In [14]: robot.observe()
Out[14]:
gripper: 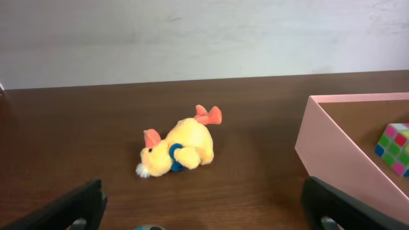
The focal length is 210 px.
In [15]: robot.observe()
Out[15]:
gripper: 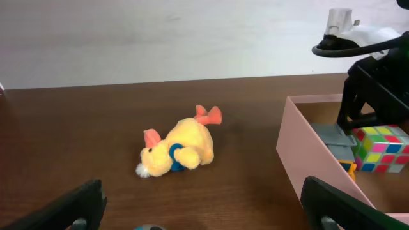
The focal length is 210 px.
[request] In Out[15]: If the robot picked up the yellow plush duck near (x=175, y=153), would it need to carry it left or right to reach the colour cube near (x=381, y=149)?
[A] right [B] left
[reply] [A] right
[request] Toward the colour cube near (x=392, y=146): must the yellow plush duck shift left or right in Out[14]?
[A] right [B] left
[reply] [A] right
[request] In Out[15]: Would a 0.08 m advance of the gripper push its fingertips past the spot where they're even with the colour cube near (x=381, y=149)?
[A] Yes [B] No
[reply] [B] No
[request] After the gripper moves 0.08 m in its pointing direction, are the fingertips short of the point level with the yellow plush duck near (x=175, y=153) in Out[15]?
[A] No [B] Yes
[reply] [B] Yes
